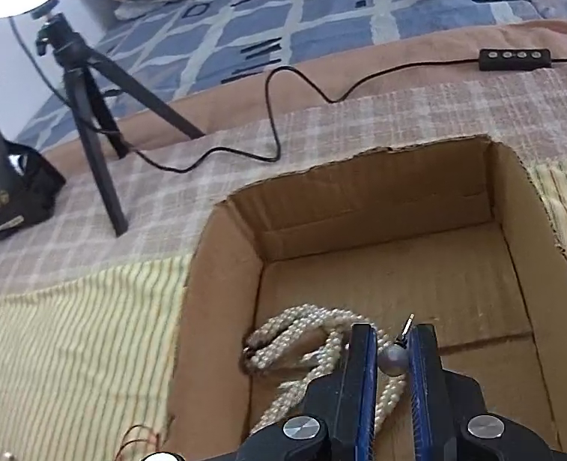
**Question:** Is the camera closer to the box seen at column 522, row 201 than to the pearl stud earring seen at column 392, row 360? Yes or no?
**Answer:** no

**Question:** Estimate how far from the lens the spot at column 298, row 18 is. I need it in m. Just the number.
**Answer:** 0.647

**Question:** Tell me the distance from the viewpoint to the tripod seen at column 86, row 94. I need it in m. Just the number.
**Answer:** 0.383

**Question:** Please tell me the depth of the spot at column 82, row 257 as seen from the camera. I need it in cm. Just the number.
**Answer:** 39.6

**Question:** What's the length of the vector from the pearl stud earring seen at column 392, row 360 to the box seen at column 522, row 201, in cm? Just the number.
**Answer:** 11.8

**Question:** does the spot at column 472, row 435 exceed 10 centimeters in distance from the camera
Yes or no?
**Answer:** no

